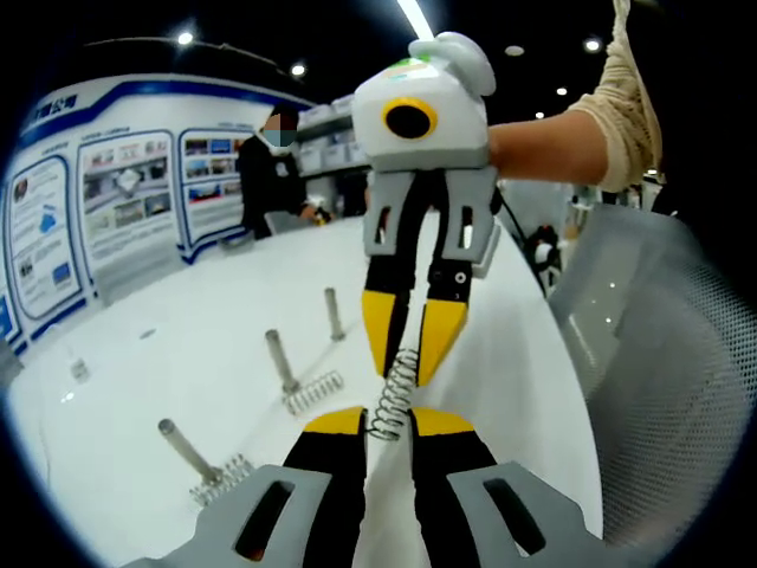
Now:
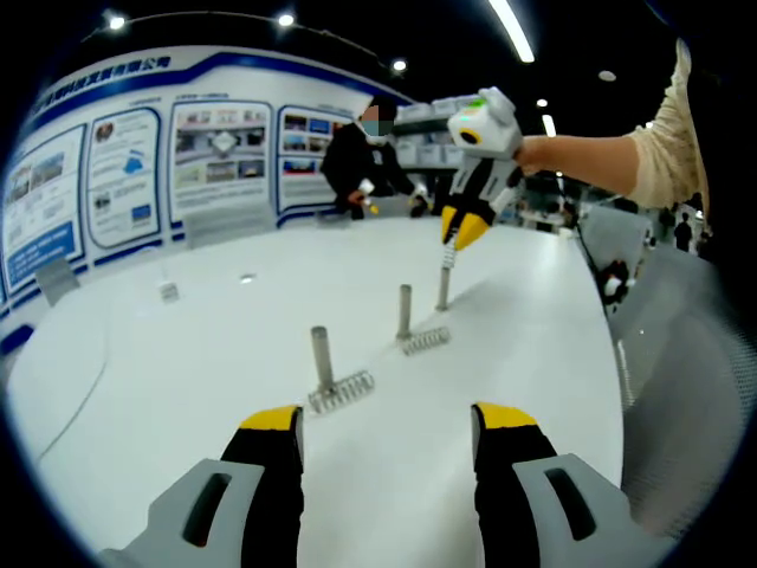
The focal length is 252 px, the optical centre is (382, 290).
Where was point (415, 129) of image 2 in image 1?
[318, 132]
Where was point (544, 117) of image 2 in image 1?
hidden
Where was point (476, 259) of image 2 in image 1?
hidden
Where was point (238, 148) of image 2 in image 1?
[142, 184]
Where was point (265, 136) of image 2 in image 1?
[168, 166]
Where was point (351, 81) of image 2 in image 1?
[250, 93]
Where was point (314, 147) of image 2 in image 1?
[216, 169]
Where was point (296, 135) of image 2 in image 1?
[198, 160]
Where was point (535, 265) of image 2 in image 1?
hidden
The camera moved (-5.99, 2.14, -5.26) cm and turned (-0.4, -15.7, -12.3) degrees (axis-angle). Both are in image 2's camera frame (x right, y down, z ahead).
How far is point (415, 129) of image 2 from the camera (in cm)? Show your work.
Match in image 1: (318, 132)
Lens distortion: too large to triangulate
Depth by eye ~ 254.7 cm
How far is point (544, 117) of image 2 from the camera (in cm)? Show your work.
Match in image 1: hidden, so can't triangulate
Depth by eye ~ 289.3 cm
